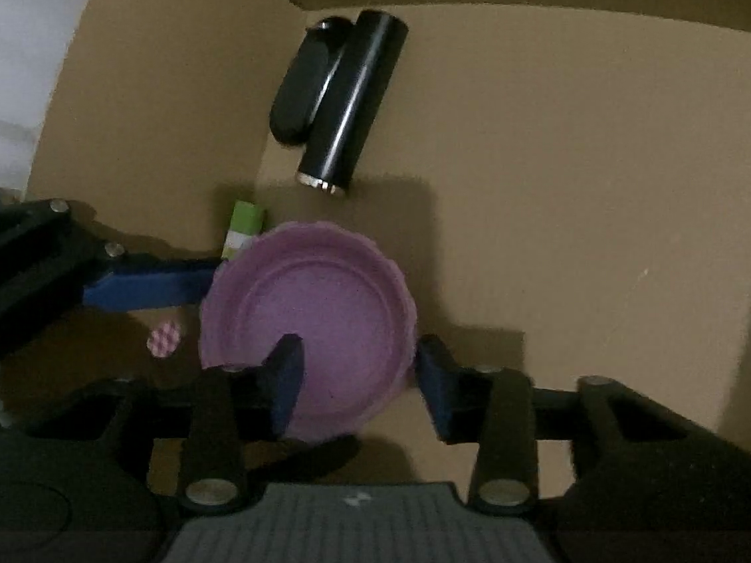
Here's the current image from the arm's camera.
Comparing the black cylinder located at (349,104) and the cardboard box, the smaller distance from the camera belongs to the cardboard box.
The black cylinder located at (349,104) is approximately 2.4 cm in width.
